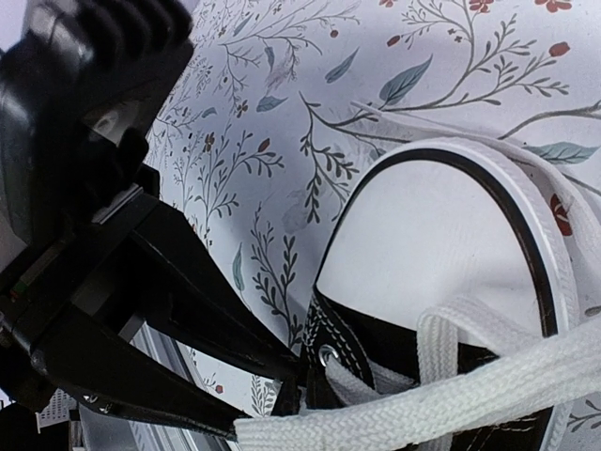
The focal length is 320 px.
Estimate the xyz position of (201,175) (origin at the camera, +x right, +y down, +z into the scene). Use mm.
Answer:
(-82, -39, 250)

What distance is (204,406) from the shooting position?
0.081m

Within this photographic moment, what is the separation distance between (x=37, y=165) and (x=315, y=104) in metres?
0.154

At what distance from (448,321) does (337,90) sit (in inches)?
5.40

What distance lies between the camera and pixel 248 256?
0.184m

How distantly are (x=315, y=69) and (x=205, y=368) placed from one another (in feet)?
0.669

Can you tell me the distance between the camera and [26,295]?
2.68 inches

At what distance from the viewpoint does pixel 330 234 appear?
145 millimetres

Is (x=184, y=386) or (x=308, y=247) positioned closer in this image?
(x=184, y=386)

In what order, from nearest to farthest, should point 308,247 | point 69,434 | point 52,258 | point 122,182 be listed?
point 52,258
point 122,182
point 308,247
point 69,434

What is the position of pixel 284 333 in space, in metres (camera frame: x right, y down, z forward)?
(-0.009, 0.054, 0.151)

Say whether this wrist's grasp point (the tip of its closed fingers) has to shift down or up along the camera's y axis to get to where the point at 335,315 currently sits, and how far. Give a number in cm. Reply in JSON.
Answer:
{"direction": "up", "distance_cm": 2.7}

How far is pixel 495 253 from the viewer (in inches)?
2.51

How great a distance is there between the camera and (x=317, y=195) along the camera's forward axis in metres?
0.156

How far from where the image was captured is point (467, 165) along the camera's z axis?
0.232 feet

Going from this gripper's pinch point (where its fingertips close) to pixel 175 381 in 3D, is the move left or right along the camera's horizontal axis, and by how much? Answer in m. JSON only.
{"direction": "left", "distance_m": 0.038}

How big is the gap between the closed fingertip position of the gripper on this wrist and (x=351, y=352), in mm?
24

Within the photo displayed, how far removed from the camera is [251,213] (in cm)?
19.1

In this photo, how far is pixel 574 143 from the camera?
0.078m

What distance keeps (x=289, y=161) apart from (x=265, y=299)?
0.077m

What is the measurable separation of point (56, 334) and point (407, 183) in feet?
0.342

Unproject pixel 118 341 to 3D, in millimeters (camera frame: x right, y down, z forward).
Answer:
(-52, 33, 76)

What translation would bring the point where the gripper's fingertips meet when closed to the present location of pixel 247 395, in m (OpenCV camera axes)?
(-0.032, 0.043, 0.066)

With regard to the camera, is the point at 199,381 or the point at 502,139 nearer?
the point at 502,139

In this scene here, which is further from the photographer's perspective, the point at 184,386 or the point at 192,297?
the point at 192,297

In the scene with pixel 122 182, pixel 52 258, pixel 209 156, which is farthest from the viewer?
pixel 209 156
